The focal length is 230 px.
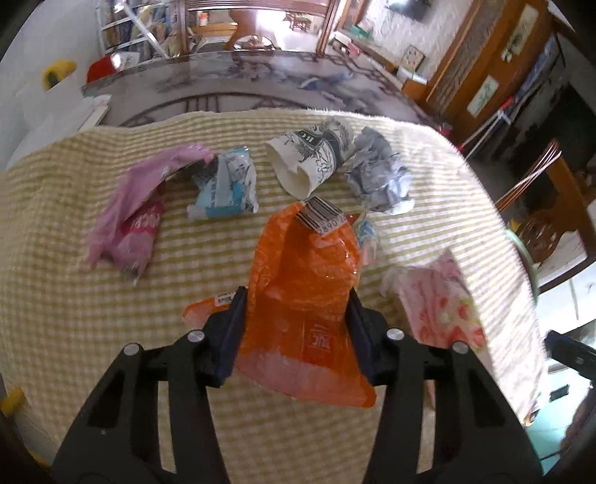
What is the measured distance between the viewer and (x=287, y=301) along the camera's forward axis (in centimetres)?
10.2

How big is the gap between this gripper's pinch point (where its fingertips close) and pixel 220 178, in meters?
0.105

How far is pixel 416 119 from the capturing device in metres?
0.376

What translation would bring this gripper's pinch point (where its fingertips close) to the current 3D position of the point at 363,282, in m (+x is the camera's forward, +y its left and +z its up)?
(0.056, -0.057, -0.007)

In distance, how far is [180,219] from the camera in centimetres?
18.0

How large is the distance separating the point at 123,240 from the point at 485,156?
2.992 metres

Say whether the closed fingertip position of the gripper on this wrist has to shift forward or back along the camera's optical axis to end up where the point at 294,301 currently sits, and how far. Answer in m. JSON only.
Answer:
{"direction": "back", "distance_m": 0.029}

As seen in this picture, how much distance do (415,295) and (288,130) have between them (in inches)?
8.94

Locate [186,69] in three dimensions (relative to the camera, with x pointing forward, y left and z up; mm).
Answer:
(328, 218, 326)

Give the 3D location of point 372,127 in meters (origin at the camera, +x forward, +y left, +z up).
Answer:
(0.307, -0.115, 0.161)

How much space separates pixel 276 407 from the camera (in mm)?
127

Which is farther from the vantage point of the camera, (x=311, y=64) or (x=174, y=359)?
(x=311, y=64)

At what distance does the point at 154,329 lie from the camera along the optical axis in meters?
0.135

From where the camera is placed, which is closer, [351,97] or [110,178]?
[110,178]

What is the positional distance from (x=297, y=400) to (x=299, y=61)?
1.884 ft

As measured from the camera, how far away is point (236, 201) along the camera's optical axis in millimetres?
165

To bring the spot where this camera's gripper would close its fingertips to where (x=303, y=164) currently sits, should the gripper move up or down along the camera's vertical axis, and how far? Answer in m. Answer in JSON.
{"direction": "up", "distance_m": 0.090}

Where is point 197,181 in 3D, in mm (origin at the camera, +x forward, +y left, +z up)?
(175, 83, 43)

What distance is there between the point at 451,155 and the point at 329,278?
394 millimetres

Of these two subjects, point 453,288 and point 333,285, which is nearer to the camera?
point 333,285

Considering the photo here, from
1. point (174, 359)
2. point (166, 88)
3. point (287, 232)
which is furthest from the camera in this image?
point (166, 88)

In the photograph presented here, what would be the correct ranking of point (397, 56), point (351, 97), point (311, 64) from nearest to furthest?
point (351, 97), point (311, 64), point (397, 56)

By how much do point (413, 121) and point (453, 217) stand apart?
224 mm

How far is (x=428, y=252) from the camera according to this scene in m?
0.217

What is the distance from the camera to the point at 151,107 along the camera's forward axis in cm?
25.4

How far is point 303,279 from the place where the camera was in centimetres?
10.3

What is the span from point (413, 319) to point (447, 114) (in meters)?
2.588
